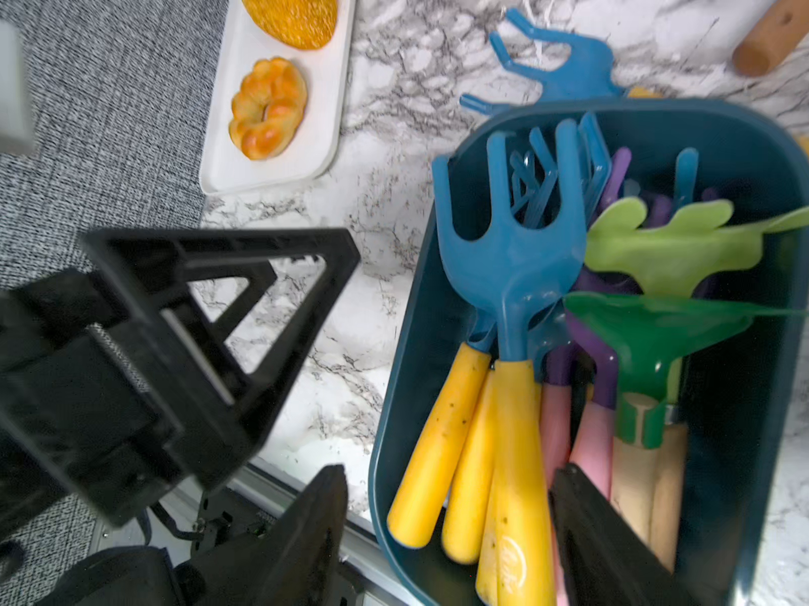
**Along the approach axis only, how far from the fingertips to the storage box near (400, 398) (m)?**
0.086 m

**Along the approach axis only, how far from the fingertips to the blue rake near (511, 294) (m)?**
0.076 m

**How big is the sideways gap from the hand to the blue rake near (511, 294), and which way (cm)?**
right 2.8 cm

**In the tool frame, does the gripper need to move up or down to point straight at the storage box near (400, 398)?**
down

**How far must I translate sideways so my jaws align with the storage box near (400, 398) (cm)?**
left 2.8 cm

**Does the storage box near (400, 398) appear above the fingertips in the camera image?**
yes

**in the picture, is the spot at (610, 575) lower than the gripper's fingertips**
yes

